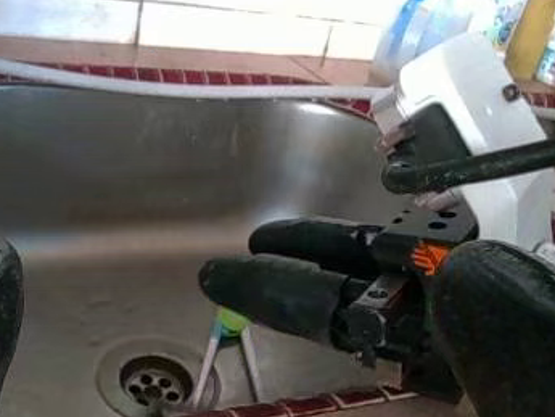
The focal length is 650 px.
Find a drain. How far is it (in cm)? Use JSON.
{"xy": [145, 372], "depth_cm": 44.8}
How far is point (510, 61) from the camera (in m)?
0.670
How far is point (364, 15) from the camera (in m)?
0.624
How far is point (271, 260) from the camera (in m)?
0.241
